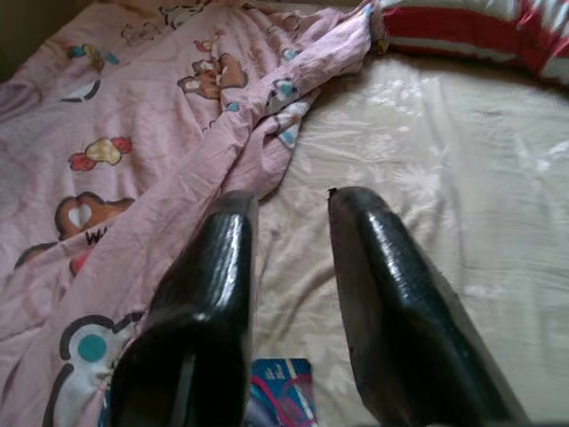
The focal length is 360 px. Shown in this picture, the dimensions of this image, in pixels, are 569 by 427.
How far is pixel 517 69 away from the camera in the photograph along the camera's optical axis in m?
0.879

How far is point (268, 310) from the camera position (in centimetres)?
43.6

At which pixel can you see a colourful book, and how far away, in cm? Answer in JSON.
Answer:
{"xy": [284, 390], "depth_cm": 36.7}

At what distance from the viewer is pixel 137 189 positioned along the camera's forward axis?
557 mm

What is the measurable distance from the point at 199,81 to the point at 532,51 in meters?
0.774

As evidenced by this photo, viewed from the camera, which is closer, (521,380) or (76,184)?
(521,380)

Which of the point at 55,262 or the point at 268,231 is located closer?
the point at 55,262

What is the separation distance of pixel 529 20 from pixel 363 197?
39.01 inches

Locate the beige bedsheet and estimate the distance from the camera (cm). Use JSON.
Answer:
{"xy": [463, 169], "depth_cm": 63.8}

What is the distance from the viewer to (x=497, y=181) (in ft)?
2.028

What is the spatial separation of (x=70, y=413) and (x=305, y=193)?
0.410 metres

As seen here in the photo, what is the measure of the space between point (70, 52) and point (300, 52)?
0.533 meters

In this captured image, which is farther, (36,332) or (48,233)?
(48,233)

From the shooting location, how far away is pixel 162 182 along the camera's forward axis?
51.4 centimetres

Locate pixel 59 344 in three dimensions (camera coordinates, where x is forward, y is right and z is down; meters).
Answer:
(0.355, -0.224, 0.135)

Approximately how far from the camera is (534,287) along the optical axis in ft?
1.547

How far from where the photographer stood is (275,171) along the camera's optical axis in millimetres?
578

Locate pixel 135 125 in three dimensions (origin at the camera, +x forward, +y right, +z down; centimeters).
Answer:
(66.1, -27.5, -15.7)

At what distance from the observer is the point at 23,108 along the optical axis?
2.223ft
